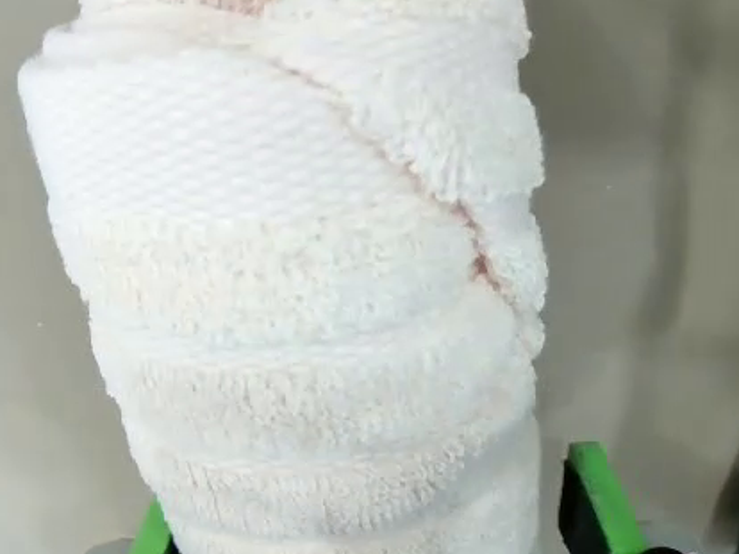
**Question:** How far off is the pale pink towel at (290,295) from whoever took this picture?
Options: 0.07m | 0.32m | 0.15m
**Answer:** 0.07m

**Question:** Camera-to-surface at (593,75) range?
Options: 0.13m | 0.26m | 0.55m | 0.06m
**Answer:** 0.13m

**Question:** What's the distance from my viewpoint to the surface at (209,329)?
Options: 0.08m | 0.04m | 0.14m
**Answer:** 0.08m

**Question:** in the picture how much farther away the surface at (61,531) is than the surface at (81,238)
Options: 0.10m | 0.19m
**Answer:** 0.10m

**Question:** Is it the surface at (373,524) or the surface at (111,404) that's farther from the camera?
Options: the surface at (111,404) | the surface at (373,524)
**Answer:** the surface at (111,404)

**Question:** please estimate depth for the surface at (450,512)
Options: 0.14m | 0.09m
**Answer:** 0.09m

**Question:** What's the 3D distance the pale pink towel at (290,295) to the surface at (593,75)?
Options: 0.17m | 0.32m | 0.09m
**Answer:** 0.09m

